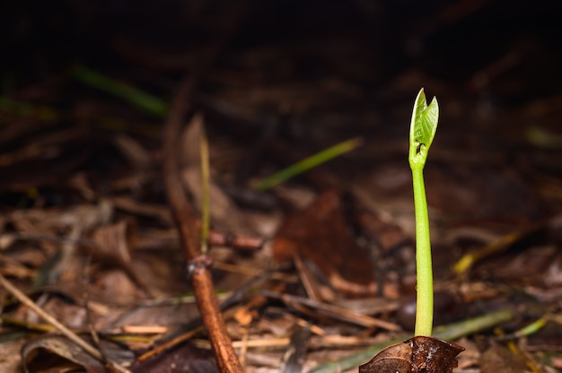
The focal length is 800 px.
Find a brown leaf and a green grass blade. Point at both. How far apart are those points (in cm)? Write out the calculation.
Brown leaf: pixel (326, 245), depth ≈ 33.3 cm
Green grass blade: pixel (308, 163), depth ≈ 38.5 cm
Offset across the image ≈ 3.6 cm
Depth offset = 38.5 − 33.3 = 5.2 cm
Total distance = √(offset across the image² + depth offset²) = √(3.6² + 5.2²) = 6.3 cm
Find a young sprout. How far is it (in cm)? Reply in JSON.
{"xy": [423, 238], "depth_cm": 22.7}
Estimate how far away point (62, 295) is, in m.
0.29
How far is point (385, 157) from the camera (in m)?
0.42
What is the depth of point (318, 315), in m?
0.29
